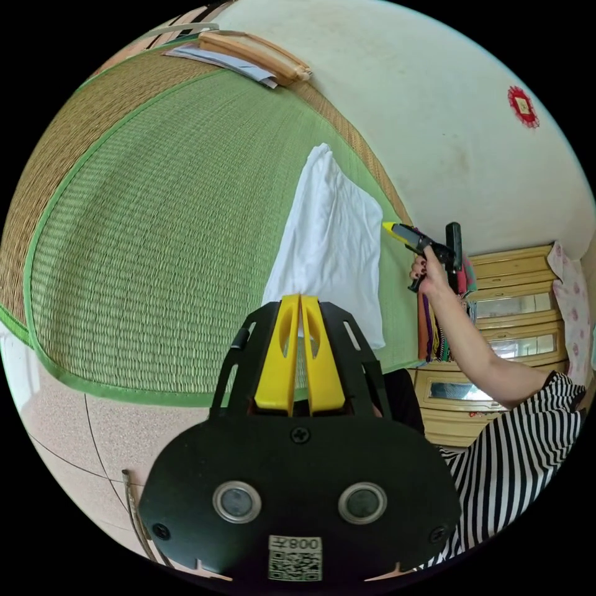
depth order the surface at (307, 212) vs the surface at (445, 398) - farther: The surface at (445, 398)
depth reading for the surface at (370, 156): 82.1 centimetres
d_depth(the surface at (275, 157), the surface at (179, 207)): 12.6 centimetres
